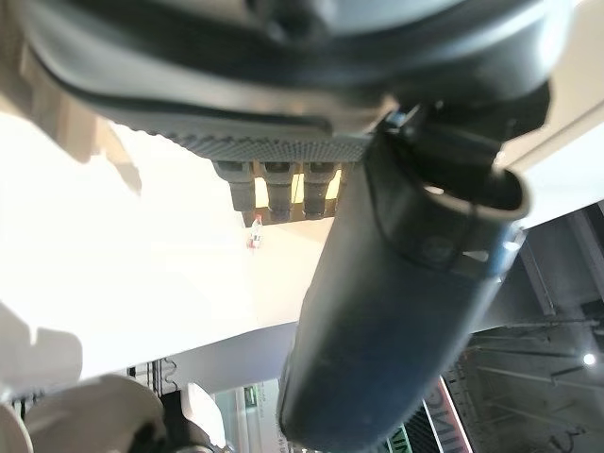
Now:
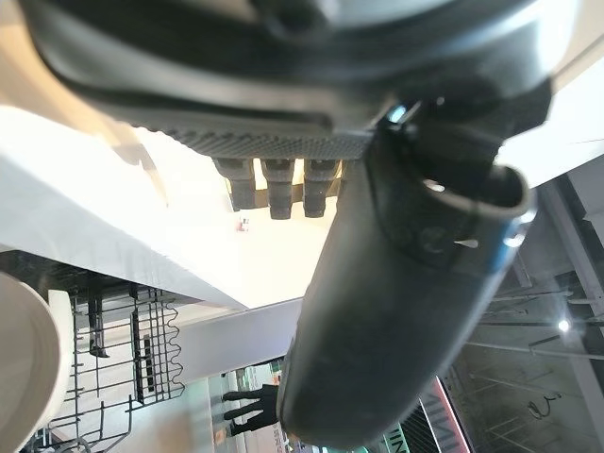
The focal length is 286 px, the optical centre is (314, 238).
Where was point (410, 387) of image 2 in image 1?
on the gripper
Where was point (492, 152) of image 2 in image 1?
on the gripper
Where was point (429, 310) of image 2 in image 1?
on the gripper
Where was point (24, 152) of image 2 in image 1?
out of view
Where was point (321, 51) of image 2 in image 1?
on the gripper
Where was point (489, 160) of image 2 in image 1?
on the gripper
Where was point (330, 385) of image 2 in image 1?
on the gripper
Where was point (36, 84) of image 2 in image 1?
out of view
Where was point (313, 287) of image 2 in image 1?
on the gripper
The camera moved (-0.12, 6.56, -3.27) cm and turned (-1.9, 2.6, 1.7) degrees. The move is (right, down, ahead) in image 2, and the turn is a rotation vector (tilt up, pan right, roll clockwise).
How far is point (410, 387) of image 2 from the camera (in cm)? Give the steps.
Match in image 1: it moves with the camera, so can't triangulate
Estimated depth ≈ 7.9 cm
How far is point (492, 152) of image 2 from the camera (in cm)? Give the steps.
Match in image 1: it moves with the camera, so can't triangulate
Estimated depth ≈ 5.6 cm
